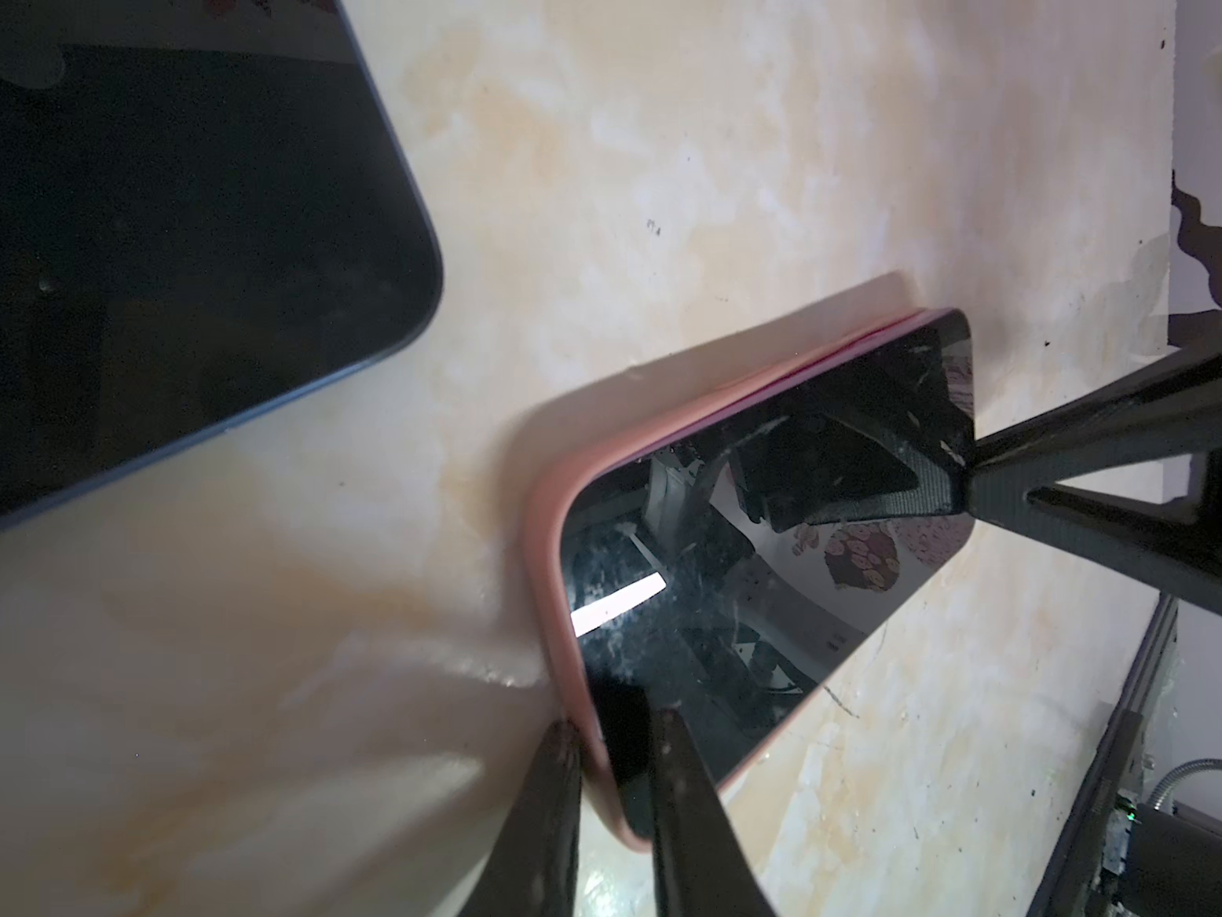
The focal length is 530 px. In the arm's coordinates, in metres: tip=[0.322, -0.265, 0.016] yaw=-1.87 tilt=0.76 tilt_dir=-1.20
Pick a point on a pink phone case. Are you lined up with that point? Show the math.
Pink phone case: at (568, 476)
Where the gripper would land if lowered vertically: (607, 754)
Offset right in the picture ≈ -0.008 m
Offset up in the picture ≈ 0.047 m
Picture right, in the arm's axes = (cos(yaw), sin(yaw)) = (cos(-1.87), sin(-1.87)) = (-0.295, -0.956)
Picture up, in the arm's axes = (-sin(yaw), cos(yaw)) = (0.956, -0.295)
Move = offset right × picture right + offset up × picture up = -0.008 × (-0.295, -0.956) + 0.047 × (0.956, -0.295) = (0.047, -0.006) m
Target = tip + move = (0.322, -0.265) + (0.047, -0.006) = (0.369, -0.271) m
Distance to move = √(0.047² + (-0.006)²) = 0.047 m
Lined up (within 0.02 m)? 0.047 ≥ 0.02, so no
